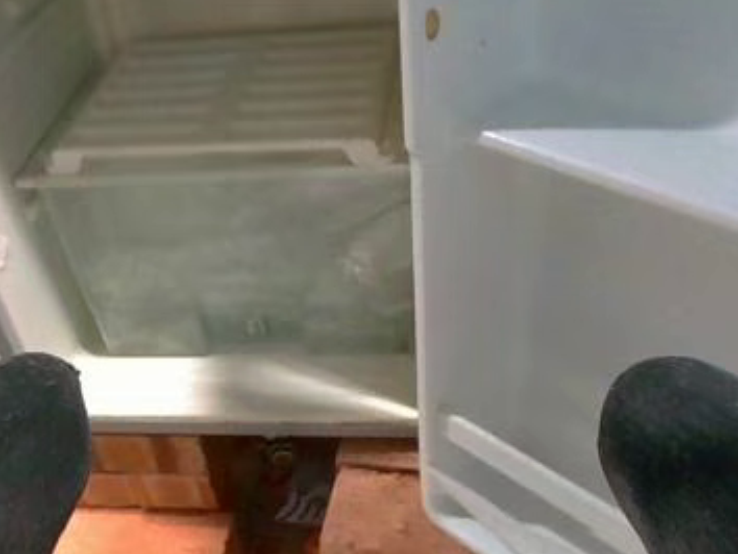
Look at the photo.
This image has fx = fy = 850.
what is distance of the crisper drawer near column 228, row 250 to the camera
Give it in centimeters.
81.5 centimeters or so.
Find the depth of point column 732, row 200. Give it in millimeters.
Roughly 389 millimeters from the viewpoint.
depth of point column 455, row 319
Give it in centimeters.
It's 54.0 centimeters away.
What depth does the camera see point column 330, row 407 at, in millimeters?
Somewhere near 831 millimeters.
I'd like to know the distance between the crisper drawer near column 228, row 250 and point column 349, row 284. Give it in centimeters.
Best guess: 12.1 centimeters.
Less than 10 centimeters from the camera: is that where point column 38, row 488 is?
Yep
